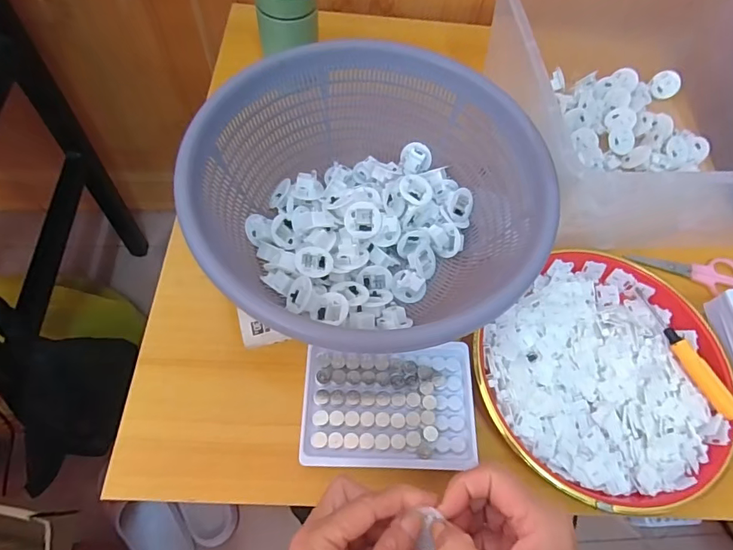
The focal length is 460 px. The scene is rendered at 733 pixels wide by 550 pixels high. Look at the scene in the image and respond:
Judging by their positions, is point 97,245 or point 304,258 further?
point 97,245

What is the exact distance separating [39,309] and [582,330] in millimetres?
651

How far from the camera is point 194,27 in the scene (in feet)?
2.15

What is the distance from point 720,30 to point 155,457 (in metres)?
0.73

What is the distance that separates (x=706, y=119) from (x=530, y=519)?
57.9 cm

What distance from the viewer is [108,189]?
0.82m

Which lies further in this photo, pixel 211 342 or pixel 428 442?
pixel 211 342

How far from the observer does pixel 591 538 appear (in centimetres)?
78.5

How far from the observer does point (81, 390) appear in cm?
63.5

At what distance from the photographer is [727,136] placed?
557 millimetres

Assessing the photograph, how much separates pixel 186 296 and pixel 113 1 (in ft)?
1.55

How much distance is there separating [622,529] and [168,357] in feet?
2.66

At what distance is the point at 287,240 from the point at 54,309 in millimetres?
558

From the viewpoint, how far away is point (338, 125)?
18.61 inches

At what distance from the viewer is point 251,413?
1.228 ft

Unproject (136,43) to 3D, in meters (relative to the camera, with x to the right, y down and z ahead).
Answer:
(-0.338, -0.340, 0.678)

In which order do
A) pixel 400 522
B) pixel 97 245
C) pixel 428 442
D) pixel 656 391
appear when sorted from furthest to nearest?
pixel 97 245 > pixel 656 391 > pixel 428 442 > pixel 400 522

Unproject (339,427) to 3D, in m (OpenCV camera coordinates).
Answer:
(-0.020, 0.113, 0.342)

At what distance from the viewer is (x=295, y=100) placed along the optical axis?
0.44m

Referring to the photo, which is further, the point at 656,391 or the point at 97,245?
the point at 97,245

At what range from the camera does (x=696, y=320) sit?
0.42 metres

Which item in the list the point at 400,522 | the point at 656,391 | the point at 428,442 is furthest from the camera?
the point at 656,391

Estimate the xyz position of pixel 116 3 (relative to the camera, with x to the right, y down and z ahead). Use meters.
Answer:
(-0.334, -0.363, 0.617)
